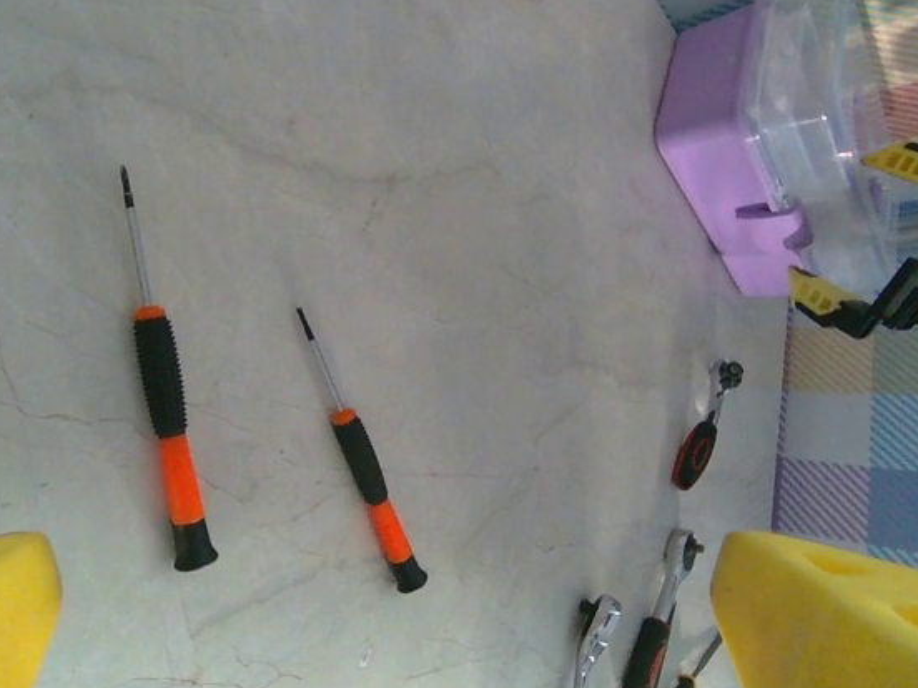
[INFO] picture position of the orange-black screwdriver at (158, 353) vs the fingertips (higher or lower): Higher.
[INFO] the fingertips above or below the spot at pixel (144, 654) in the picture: Above.
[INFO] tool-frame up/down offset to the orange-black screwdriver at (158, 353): 3.7 cm down.
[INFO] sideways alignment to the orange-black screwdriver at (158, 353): 7.7 cm to the left.
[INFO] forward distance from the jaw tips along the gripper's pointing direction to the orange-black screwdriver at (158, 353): 13.1 cm.
